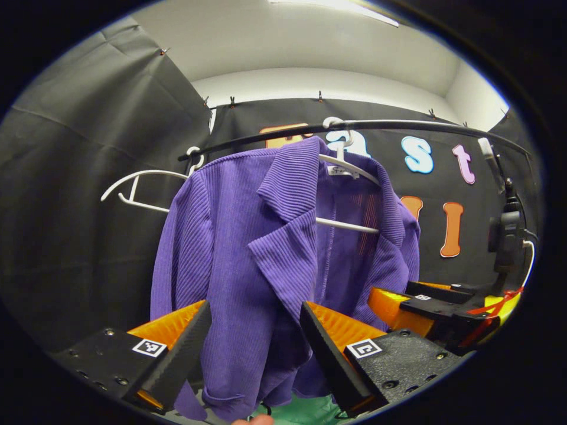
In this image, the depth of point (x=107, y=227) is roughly 34.8 centimetres.
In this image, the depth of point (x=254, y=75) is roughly 156.4 centimetres.
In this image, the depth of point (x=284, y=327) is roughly 17.2 centimetres.
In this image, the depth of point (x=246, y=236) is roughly 18.6 centimetres.
